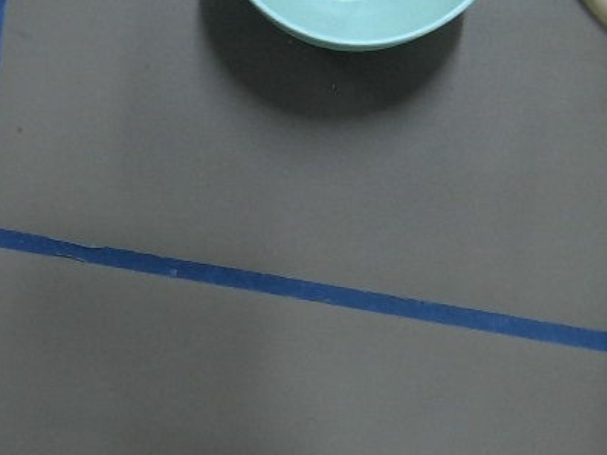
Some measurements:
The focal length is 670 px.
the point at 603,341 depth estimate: 35.0 cm
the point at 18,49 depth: 34.2 cm
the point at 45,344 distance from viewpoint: 34.0 cm
